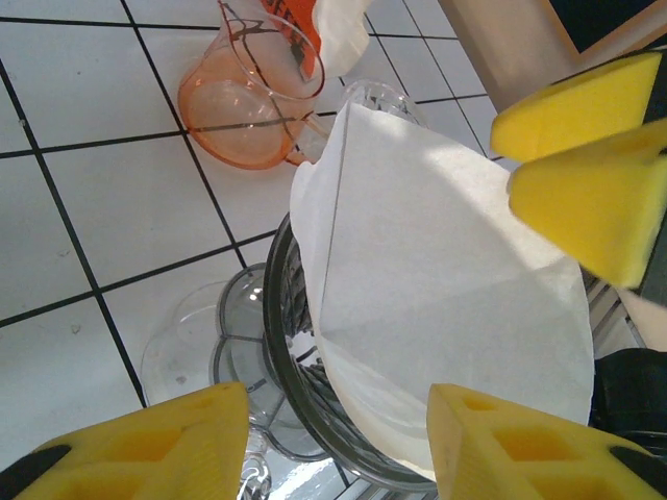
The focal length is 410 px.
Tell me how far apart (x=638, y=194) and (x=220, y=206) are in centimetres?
27.9

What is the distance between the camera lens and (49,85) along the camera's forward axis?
0.281 m

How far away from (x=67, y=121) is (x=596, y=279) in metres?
0.697

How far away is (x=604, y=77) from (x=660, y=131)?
0.248 feet

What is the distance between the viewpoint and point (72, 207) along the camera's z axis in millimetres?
264

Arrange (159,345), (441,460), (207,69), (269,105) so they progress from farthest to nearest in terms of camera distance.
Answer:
(269,105), (207,69), (159,345), (441,460)

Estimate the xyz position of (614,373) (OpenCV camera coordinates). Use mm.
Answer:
(251, 107, 361)

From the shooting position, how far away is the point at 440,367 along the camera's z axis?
13.0 centimetres

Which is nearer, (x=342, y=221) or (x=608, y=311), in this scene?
(x=342, y=221)

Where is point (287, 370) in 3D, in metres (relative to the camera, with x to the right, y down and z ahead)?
(-0.012, 0.032, 0.113)

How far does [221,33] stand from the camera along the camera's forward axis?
369 millimetres

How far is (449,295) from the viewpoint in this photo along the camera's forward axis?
5.09 inches

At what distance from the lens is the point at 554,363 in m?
0.137

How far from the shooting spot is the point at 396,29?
548 millimetres

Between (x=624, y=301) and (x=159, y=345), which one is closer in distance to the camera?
(x=159, y=345)

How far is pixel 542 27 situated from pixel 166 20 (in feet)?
1.786

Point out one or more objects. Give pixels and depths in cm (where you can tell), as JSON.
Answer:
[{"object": "dripper", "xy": [283, 344], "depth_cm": 11.4}, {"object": "coffee filter", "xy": [438, 302]}]

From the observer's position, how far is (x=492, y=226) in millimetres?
129
